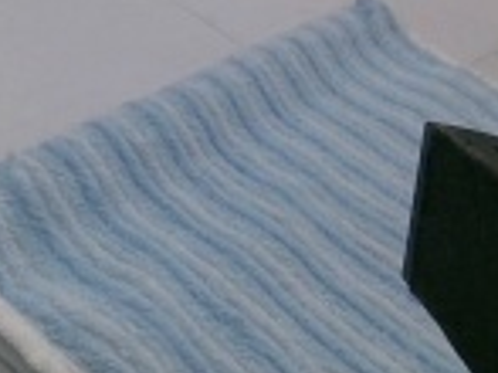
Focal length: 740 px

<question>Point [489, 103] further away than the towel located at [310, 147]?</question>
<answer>yes</answer>
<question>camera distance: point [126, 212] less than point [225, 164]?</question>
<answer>yes</answer>
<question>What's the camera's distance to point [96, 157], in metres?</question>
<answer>0.226</answer>
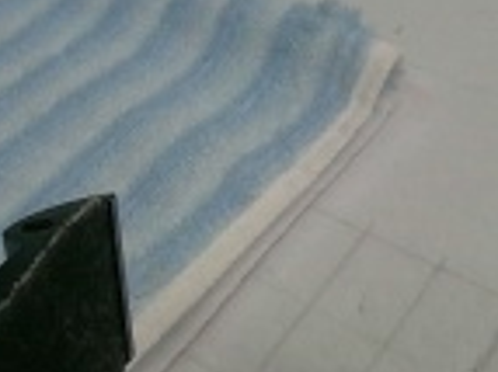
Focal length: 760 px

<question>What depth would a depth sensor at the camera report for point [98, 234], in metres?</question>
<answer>0.094</answer>
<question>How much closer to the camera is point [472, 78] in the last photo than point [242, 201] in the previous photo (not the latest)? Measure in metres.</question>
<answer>0.037</answer>
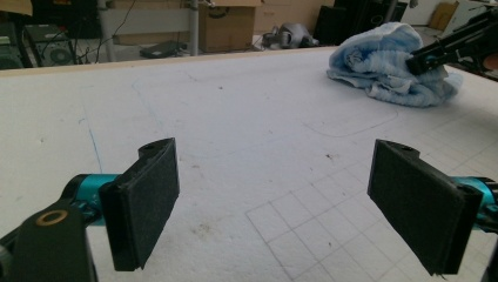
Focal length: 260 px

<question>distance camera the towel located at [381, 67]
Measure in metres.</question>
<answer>0.338</answer>
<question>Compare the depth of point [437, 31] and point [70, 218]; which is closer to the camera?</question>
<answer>point [70, 218]</answer>
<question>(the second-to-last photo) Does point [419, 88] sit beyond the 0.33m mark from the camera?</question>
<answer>no</answer>
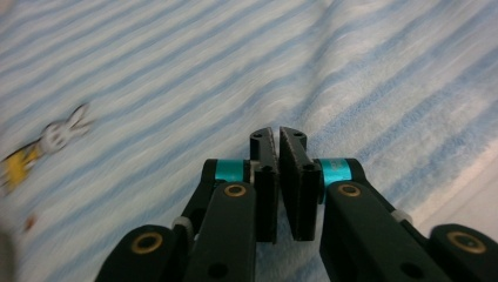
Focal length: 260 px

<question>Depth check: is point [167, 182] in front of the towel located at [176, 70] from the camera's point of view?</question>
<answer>yes</answer>
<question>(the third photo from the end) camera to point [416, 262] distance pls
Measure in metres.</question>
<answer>0.171</answer>
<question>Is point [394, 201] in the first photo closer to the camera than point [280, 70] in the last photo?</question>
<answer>no</answer>
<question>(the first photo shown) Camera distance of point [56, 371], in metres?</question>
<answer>0.172</answer>
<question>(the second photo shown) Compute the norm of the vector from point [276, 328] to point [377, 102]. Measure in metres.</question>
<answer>0.076</answer>
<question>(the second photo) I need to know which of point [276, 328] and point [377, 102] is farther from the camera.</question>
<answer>point [377, 102]</answer>
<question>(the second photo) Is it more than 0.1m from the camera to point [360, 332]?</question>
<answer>yes</answer>
